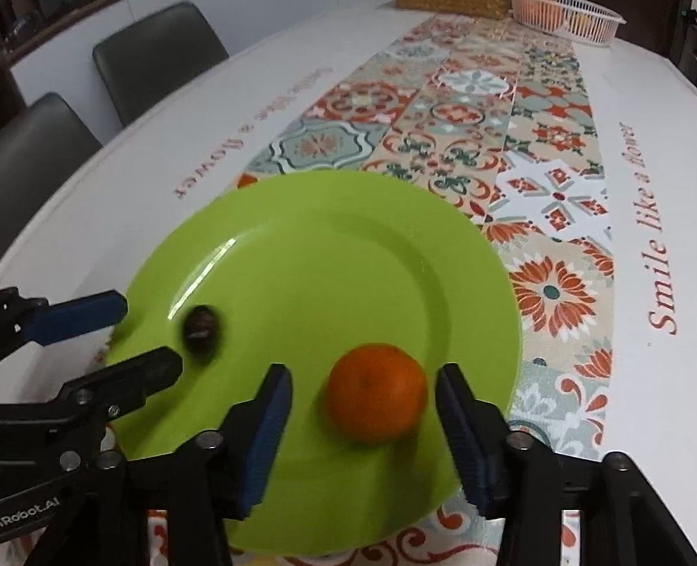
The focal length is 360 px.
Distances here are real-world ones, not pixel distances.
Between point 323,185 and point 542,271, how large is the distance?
146 mm

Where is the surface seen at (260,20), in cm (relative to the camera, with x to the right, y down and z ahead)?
(-35.0, -99.9, 106.5)

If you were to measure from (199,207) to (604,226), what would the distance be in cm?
30.6

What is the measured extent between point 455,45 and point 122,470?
1.948ft

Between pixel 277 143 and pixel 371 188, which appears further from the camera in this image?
pixel 277 143

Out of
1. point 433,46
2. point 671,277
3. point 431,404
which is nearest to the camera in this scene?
point 431,404

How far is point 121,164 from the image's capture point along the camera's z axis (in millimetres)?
349

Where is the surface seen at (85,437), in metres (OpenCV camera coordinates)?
(-0.084, 0.049, 0.083)

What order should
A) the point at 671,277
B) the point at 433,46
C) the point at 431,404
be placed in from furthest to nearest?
1. the point at 433,46
2. the point at 671,277
3. the point at 431,404

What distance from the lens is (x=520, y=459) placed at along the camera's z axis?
2.71 inches

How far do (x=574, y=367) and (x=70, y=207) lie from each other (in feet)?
1.61

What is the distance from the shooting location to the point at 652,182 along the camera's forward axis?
22.2 centimetres

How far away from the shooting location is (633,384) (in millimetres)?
138

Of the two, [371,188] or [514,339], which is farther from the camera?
[371,188]

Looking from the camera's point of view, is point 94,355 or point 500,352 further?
point 94,355

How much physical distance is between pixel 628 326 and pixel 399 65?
39.9 centimetres

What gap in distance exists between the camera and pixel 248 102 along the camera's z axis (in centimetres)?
38.0

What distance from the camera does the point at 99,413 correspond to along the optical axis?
0.307 ft

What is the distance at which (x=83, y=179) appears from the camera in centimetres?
35.6

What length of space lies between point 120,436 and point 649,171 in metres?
0.44

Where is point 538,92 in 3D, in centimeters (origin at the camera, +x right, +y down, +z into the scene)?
(21.7, -21.9, 32.5)

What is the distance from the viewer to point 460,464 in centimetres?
8.6

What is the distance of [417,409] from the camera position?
0.13 meters
